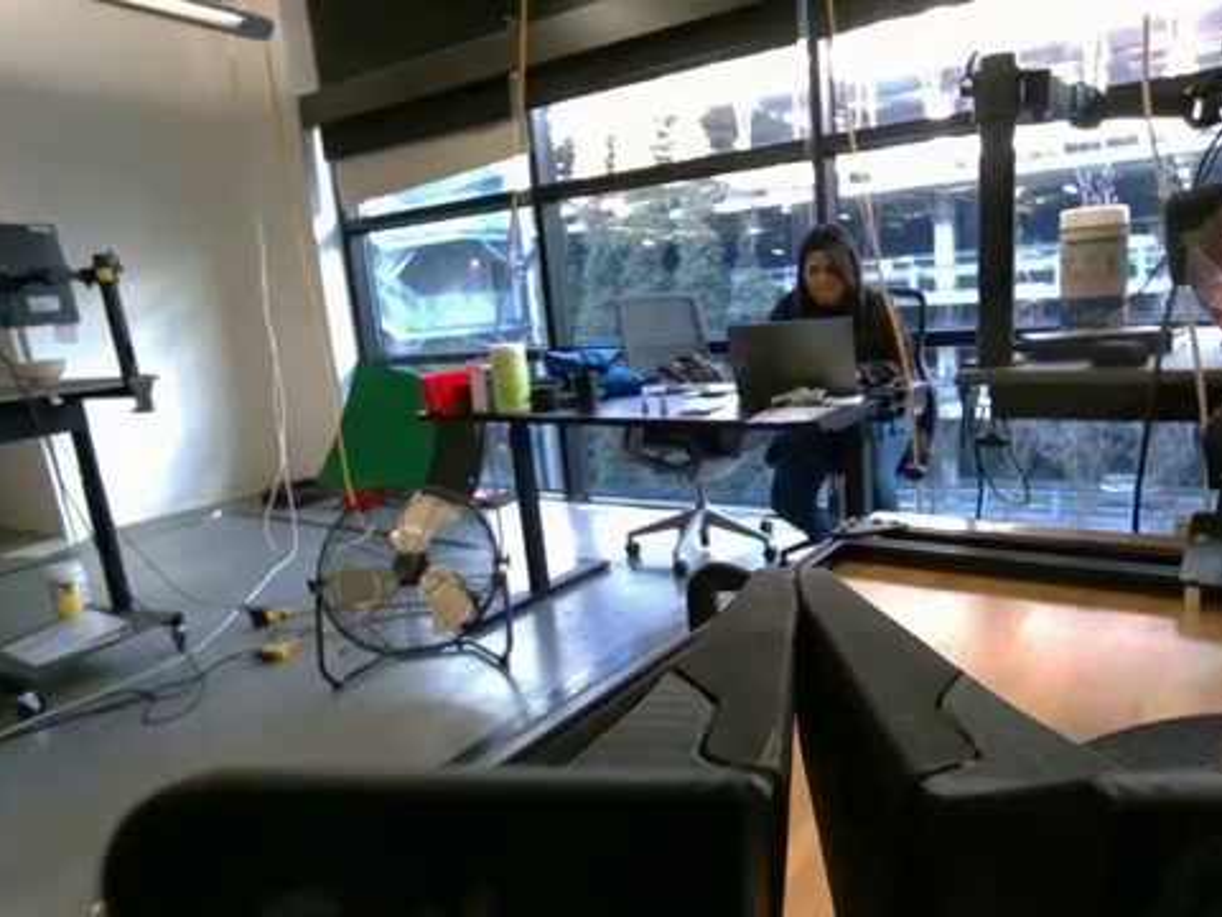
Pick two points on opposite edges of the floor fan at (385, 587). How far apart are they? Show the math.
Physical size ≈ 61.7 cm
Endpoints: (316, 597), (503, 571)
Size in the image = √((503 − 316)² + (597 − 571)²) = 189 px
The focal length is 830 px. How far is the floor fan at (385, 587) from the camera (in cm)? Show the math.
Distance = focal length × physical size ÷ size in the image = 830 × 61.7 ÷ 189 = 271.0 cm
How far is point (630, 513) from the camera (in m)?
4.155
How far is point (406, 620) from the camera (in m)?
2.847
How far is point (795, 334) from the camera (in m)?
2.435
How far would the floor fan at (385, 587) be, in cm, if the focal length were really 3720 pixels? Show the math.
Distance = focal length × physical size ÷ size in the image = 3720 × 61.7 ÷ 189 = 1214.4 cm
